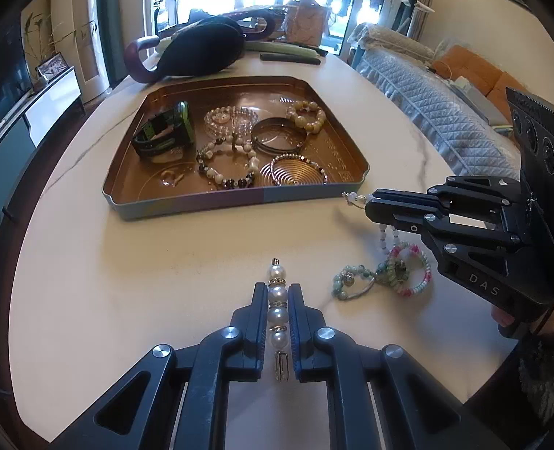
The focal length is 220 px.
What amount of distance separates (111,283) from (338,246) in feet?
0.580

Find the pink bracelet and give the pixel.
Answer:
(410, 271)

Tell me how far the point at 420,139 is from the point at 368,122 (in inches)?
4.17

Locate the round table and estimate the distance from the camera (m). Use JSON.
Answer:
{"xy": [93, 275], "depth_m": 0.128}

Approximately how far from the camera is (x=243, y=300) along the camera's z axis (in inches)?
5.42

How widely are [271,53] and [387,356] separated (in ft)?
2.131

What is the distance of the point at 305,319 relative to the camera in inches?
3.51

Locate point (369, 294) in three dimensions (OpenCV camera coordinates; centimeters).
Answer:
(6.8, 5.1, 15.0)

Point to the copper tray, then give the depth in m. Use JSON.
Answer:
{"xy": [188, 206], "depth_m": 0.163}

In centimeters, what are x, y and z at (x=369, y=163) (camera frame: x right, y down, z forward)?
(10.6, -7.1, 23.4)

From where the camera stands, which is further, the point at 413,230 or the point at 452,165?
the point at 452,165

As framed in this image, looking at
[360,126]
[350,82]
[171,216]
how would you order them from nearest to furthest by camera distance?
[171,216] < [360,126] < [350,82]

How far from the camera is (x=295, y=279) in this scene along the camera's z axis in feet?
0.491

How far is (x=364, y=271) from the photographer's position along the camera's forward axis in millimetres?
157

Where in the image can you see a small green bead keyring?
(348,281)

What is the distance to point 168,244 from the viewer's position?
0.500ft

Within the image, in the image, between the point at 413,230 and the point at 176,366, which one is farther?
the point at 413,230

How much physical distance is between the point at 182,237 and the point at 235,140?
11.3 cm

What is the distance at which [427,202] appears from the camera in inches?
5.06

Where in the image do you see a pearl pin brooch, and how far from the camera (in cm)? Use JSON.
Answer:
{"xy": [277, 300], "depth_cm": 11.3}

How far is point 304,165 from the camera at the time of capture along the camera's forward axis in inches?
8.39

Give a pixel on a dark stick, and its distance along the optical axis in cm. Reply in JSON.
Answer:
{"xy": [290, 57], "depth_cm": 42.4}

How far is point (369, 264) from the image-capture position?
163 millimetres
